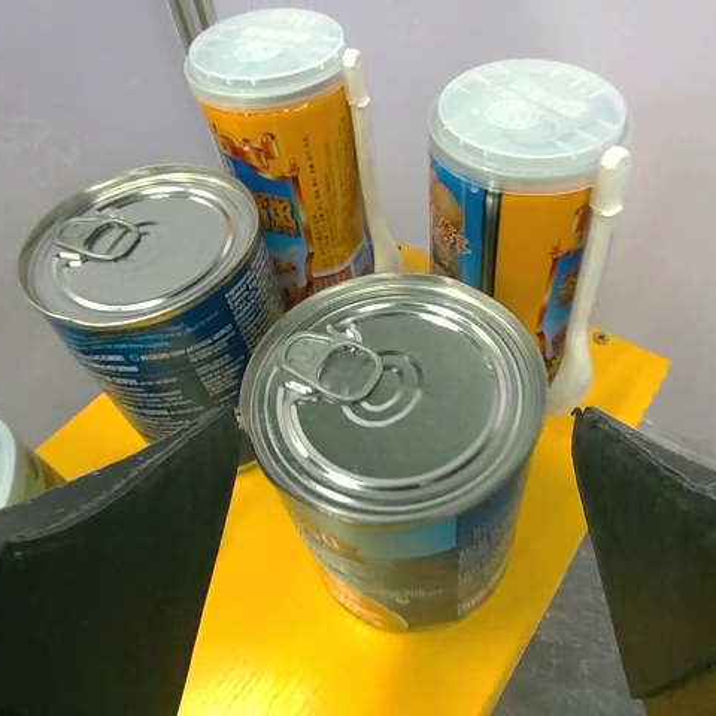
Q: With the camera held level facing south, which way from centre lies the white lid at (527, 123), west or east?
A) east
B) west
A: B
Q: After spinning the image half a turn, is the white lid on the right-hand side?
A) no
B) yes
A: A
